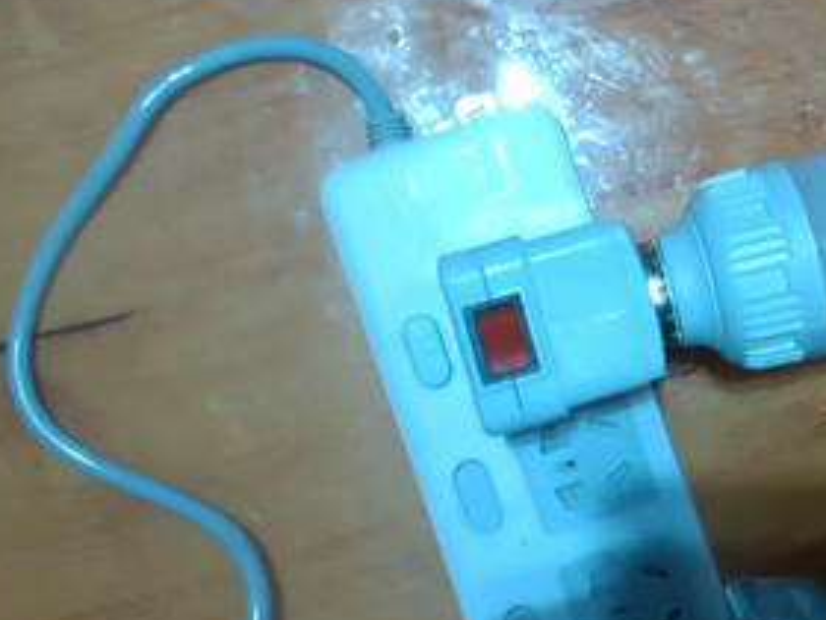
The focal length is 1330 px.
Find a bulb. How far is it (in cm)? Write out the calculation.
Pixel: (803, 264)
Edges: (782, 163), (823, 356)
Size in pixels = sqrt((823 - 782)^2 + (356 - 163)^2) = 197 px
Physical size ≈ 4.6 cm
Depth = focal length * physical size / size in pixels = 1330 * 4.6 / 197 = 31.1 cm
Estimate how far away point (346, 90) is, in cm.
39.7
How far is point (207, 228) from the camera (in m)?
0.397
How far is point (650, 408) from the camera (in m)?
0.368
